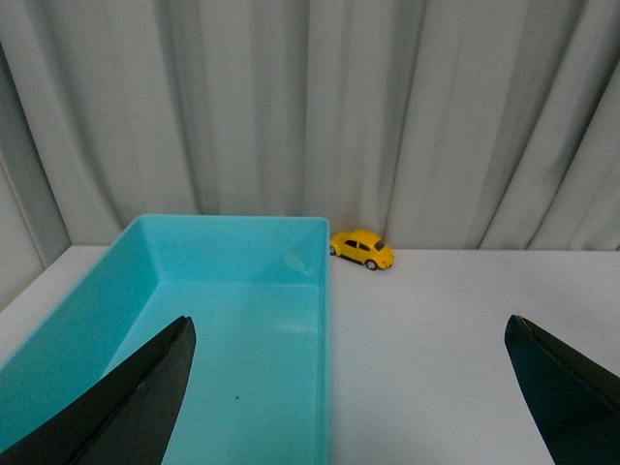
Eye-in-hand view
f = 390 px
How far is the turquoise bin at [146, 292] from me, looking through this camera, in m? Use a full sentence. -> The z-distance from the camera to the turquoise bin at [146, 292] is 0.495 meters.
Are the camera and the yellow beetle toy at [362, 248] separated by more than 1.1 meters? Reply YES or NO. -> NO
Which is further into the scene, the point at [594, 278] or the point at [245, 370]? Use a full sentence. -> Of the point at [594, 278] and the point at [245, 370], the camera is farther from the point at [594, 278].
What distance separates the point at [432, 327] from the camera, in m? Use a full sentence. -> The point at [432, 327] has a depth from the camera of 0.466 meters.
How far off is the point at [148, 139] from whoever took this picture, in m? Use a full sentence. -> Seen from the camera, the point at [148, 139] lies at a depth of 0.503 meters.
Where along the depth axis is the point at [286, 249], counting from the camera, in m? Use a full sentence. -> The distance between the camera and the point at [286, 249] comes out to 0.500 meters.
